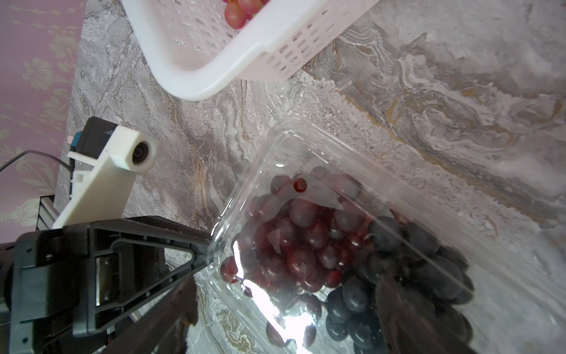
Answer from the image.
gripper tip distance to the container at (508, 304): 160 millimeters.
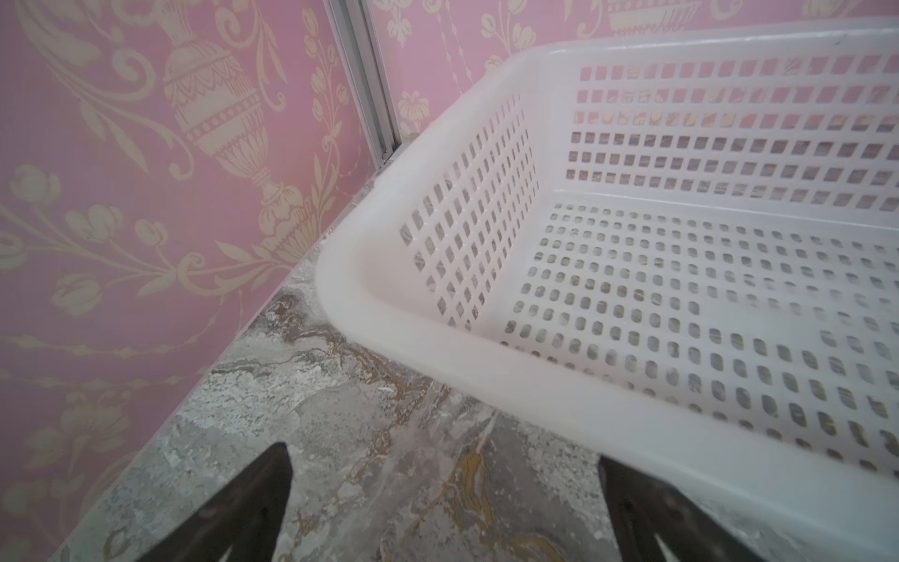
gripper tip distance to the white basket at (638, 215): 229 millimeters.
